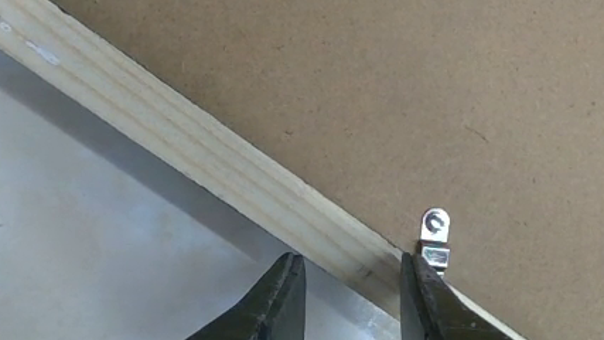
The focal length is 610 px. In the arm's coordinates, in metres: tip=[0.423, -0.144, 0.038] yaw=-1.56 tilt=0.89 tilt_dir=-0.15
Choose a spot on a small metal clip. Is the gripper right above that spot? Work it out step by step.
Small metal clip: pixel (434, 224)
Where the gripper would land: (351, 272)
Error right in the image: about 0.025 m
Error up in the image: about 0.011 m
Image right, in the arm's axes = (cos(yaw), sin(yaw)) = (cos(-1.56), sin(-1.56)) = (0.011, -1.000)
Image up, in the arm's axes = (-sin(yaw), cos(yaw)) = (1.000, 0.011)
Move = error right * image right + error up * image up = 0.025 * (0.011, -1.000) + 0.011 * (1.000, 0.011) = (0.011, -0.025) m
New position = tip + move = (0.423, -0.144) + (0.011, -0.025) = (0.434, -0.169) m
Length of the move = sqrt(0.011^2 + (-0.025)^2) = 0.027 m
Lined up (within 0.02 m)? 0.027 >= 0.02, so no
